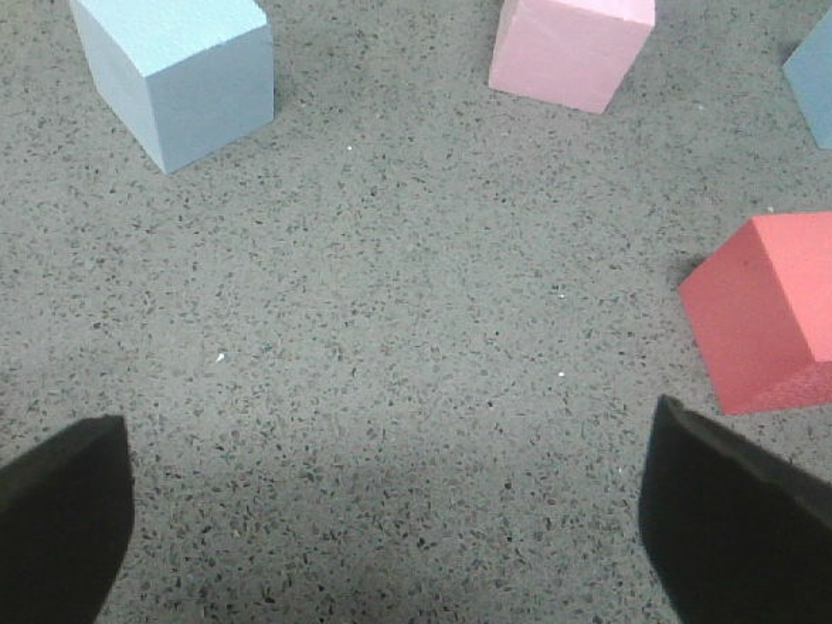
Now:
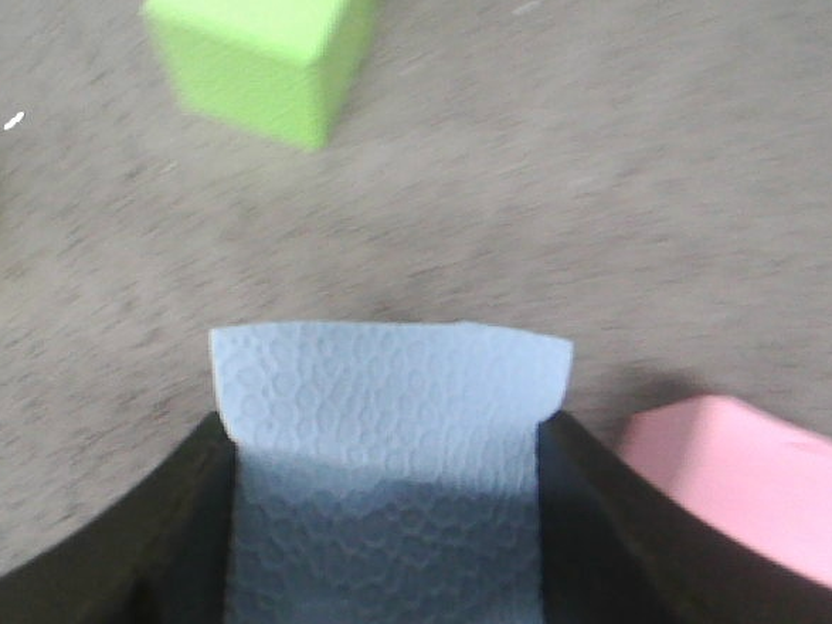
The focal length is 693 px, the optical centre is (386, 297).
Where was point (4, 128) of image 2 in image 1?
out of view
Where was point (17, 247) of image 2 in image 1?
out of view
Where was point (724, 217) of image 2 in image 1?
out of view
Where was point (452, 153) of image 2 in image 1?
out of view
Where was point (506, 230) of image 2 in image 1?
out of view
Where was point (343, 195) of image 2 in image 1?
out of view
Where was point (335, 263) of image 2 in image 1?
out of view
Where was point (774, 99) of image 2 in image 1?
out of view
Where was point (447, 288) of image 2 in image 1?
out of view
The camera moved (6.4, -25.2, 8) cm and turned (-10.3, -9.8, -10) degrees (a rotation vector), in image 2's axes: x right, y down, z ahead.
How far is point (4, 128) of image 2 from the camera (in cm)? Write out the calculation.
Match in image 1: out of view, so can't triangulate
Depth by eye: about 28.4 cm
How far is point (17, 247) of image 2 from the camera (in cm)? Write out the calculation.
Match in image 1: out of view, so can't triangulate
Depth by eye: about 27.1 cm
